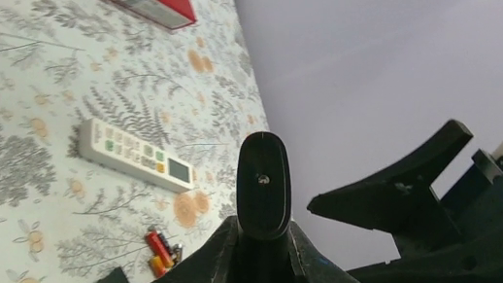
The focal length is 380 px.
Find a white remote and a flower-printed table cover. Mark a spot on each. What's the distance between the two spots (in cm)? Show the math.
White remote: pixel (111, 147), depth ≈ 35.6 cm
Flower-printed table cover: pixel (56, 57), depth ≈ 35.5 cm
Gap in the image plane ≈ 9.9 cm
Depth gap = 35.6 − 35.5 = 0.1 cm
Total distance = √(gap in the image plane² + depth gap²) = √(9.9² + 0.1²) = 9.9 cm
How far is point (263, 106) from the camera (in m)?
0.878
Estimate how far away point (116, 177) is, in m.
0.380
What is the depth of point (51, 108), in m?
0.334
